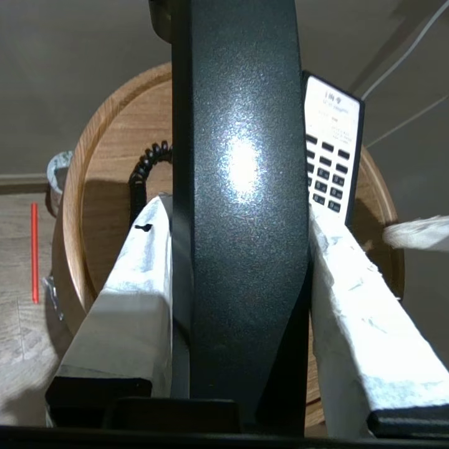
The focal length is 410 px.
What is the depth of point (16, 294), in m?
0.861
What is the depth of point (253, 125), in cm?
9.6
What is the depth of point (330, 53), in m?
0.637
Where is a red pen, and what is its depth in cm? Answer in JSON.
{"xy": [34, 253], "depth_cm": 91.0}
